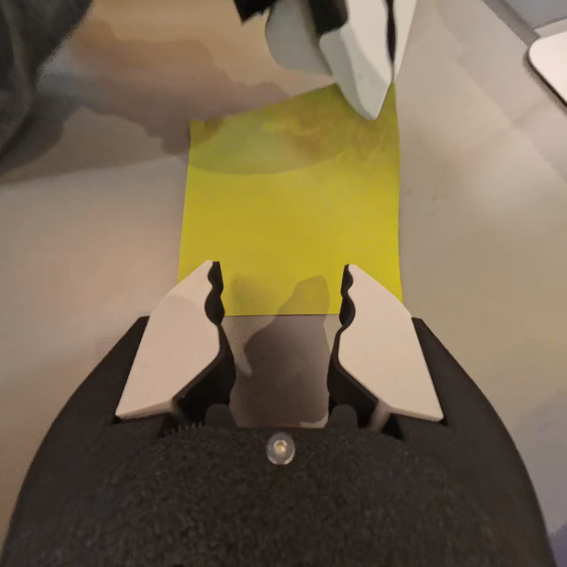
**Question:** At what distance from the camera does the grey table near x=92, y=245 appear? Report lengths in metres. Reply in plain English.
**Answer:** The range from the camera to the grey table near x=92, y=245 is 0.161 m.

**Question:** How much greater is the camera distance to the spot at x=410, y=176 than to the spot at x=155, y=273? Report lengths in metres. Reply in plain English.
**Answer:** The distance from the camera to the spot at x=410, y=176 minus the distance to the spot at x=155, y=273 comes out to 0.035 m.

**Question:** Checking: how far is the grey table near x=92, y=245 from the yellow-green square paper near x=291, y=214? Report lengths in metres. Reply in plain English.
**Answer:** Straight-line distance, the grey table near x=92, y=245 to the yellow-green square paper near x=291, y=214: 0.139 m.

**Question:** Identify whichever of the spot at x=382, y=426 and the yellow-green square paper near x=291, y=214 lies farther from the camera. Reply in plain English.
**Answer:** From the camera's viewpoint, the farther of the spot at x=382, y=426 and the yellow-green square paper near x=291, y=214 is the yellow-green square paper near x=291, y=214.

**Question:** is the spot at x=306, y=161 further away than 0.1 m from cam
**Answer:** Yes

